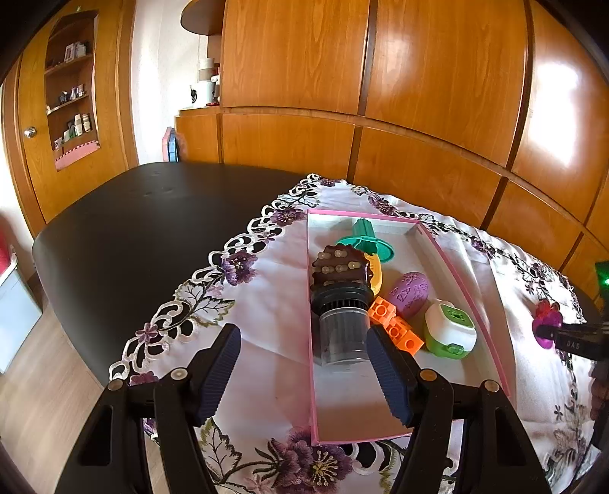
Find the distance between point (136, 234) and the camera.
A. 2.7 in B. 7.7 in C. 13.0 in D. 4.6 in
C.
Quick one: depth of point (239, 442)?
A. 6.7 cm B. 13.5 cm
B.
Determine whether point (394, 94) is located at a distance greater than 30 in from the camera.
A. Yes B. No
B.
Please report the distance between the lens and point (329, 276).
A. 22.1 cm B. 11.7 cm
A.
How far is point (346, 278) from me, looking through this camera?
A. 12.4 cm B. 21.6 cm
B.
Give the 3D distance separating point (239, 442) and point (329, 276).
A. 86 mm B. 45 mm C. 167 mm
C.
